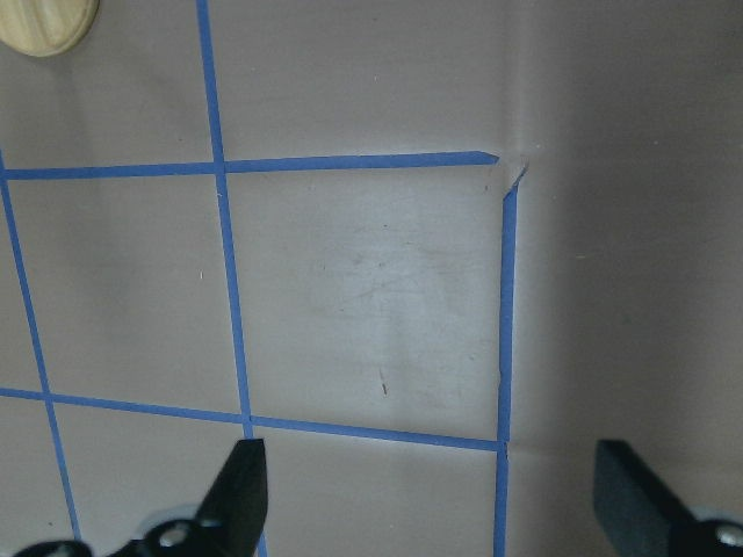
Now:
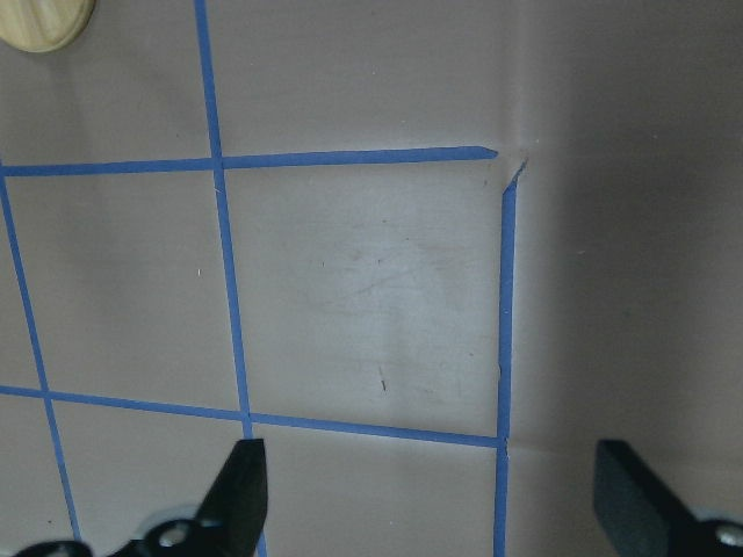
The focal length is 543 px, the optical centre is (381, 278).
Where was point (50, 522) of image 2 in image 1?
[50, 524]
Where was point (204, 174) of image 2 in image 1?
[206, 178]
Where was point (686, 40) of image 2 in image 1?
[686, 47]
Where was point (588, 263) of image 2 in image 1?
[588, 268]
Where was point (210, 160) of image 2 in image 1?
[212, 165]
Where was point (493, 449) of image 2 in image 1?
[494, 453]
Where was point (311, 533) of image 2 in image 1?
[312, 535]
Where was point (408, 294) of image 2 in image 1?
[409, 298]
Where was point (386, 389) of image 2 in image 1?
[386, 392]
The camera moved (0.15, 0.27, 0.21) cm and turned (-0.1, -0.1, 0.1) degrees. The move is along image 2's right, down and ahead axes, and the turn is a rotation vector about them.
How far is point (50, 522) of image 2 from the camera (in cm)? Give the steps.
In image 1: (50, 524)
Lens distortion: small
Without the rotation = (50, 524) rotated by (0.1, 0.1, -0.1) degrees = (52, 523)
Parallax in x = 52 - 50 = 2 px, too small to triangulate
Depth by eye ≈ 62.6 cm
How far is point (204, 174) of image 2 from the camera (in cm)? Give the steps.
In image 1: (206, 178)
Lens distortion: small
Without the rotation = (206, 178) rotated by (0.1, 0.1, -0.1) degrees = (207, 177)
Parallax in x = 207 - 204 = 3 px, too small to triangulate
Depth by eye ≈ 45.8 cm
